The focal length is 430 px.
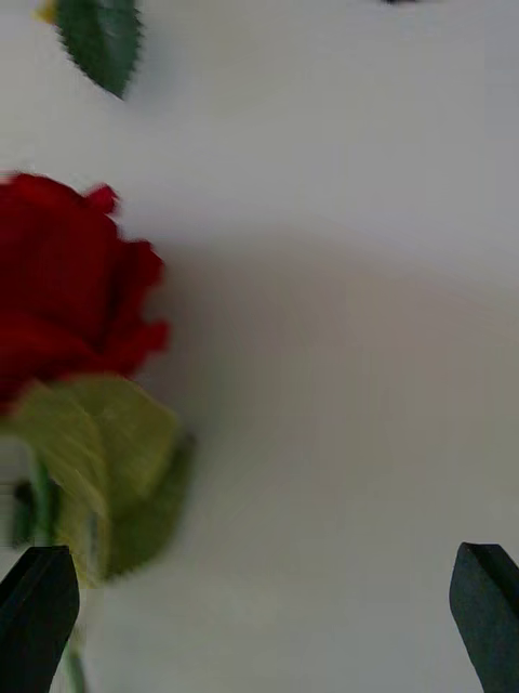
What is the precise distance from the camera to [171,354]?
0.507ft

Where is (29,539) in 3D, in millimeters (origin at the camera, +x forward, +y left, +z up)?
(156, 83, -71)

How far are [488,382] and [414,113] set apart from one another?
0.308ft

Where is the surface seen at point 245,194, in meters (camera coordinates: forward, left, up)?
(0.149, 0.003, 0.054)

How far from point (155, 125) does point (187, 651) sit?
0.195 meters

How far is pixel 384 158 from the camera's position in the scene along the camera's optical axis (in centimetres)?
14.3

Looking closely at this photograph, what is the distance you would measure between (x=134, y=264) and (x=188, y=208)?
0.100 ft

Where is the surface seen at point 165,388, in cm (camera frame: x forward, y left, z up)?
(15.5, 3.2, -1.5)

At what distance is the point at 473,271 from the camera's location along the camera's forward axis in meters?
0.141

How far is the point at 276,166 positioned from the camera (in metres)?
0.148

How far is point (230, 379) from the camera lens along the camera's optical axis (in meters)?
0.152

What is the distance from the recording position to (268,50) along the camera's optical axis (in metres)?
0.147

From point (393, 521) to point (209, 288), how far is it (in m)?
0.104

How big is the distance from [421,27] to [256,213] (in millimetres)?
82

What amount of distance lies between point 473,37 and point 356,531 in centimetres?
17.1

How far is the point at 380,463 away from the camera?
14.7cm

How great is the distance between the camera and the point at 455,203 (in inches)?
5.56

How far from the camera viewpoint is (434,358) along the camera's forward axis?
14.4 cm
